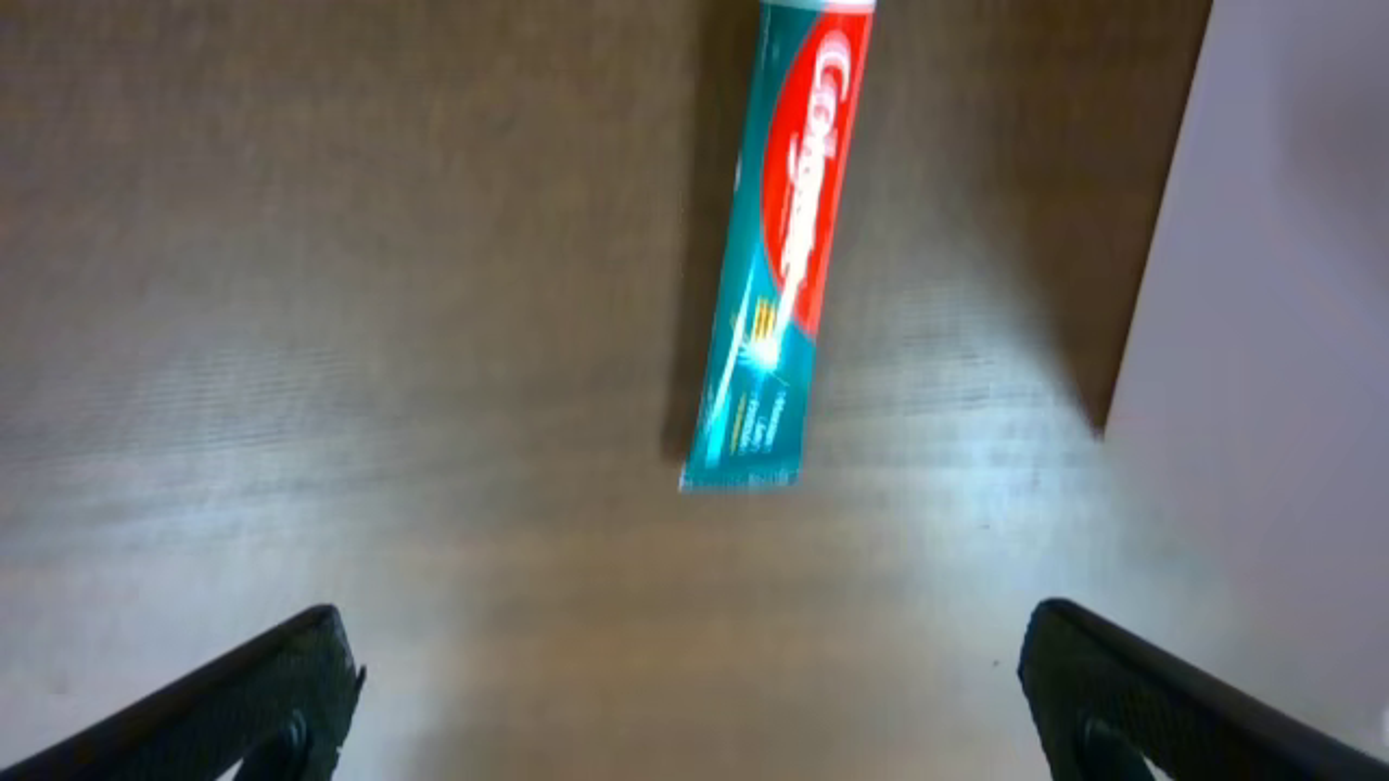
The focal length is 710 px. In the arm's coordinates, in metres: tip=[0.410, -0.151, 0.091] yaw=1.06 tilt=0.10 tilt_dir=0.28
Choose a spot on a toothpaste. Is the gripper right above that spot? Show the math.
Toothpaste: at (812, 40)
Where the gripper would land: (666, 330)
Error right in the image ≈ 0.026 m
Error up in the image ≈ 0.068 m
Image right, in the arm's axes = (cos(yaw), sin(yaw)) = (cos(1.06), sin(1.06)) = (0.489, 0.872)
Image up, in the arm's axes = (-sin(yaw), cos(yaw)) = (-0.872, 0.489)
Move = error right · image right + error up · image up = 0.026 · (0.489, 0.872) + 0.068 · (-0.872, 0.489) = (-0.047, 0.056) m
Goal = tip + move = (0.410, -0.151) + (-0.047, 0.056) = (0.363, -0.095) m
Distance to move = √((-0.047)² + 0.056²) = 0.073 m
Lined up (within 0.02 m)? 0.073 ≥ 0.02, so no
